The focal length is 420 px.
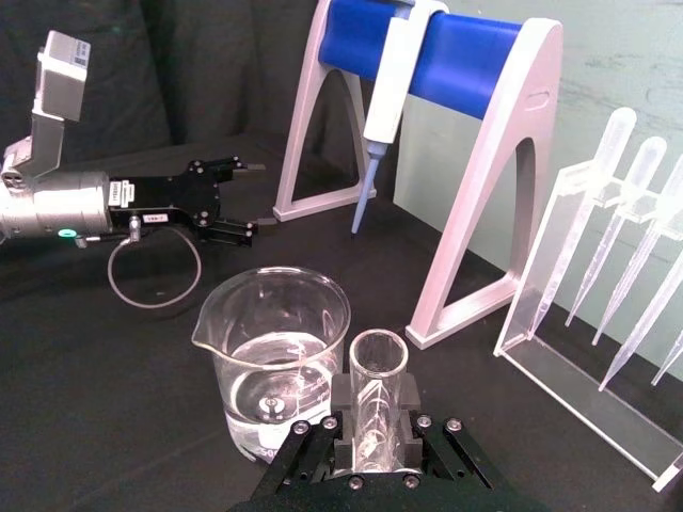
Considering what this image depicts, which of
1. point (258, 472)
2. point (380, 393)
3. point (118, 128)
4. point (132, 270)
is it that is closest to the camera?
point (380, 393)

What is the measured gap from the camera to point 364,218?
0.607m

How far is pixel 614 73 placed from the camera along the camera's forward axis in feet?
1.974

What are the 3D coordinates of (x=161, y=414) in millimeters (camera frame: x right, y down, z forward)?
(-144, 127, 336)

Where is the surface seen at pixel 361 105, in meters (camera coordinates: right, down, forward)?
(0.027, -0.203, 0.562)

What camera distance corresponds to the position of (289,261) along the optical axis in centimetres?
51.2

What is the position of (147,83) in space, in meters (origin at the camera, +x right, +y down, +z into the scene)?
(-0.327, -0.293, 0.706)

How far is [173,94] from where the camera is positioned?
75.5 centimetres

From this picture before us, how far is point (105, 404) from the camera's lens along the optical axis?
34.1 centimetres

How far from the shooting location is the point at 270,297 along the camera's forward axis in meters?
0.310

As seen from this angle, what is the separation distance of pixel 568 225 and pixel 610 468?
0.187 metres

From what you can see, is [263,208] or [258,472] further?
[263,208]

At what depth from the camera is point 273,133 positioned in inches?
34.02

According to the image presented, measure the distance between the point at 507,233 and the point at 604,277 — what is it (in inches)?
7.59

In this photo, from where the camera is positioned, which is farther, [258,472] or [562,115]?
[562,115]

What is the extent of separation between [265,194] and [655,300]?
1.681ft

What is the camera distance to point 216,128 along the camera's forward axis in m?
0.830

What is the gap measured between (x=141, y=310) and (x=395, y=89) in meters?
0.329

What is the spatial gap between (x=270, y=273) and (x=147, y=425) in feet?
0.525

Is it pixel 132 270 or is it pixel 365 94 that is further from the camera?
pixel 365 94

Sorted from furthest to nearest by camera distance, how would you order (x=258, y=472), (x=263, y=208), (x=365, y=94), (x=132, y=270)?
(x=365, y=94), (x=263, y=208), (x=132, y=270), (x=258, y=472)

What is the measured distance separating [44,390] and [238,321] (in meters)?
0.192

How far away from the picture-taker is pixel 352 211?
62.1cm
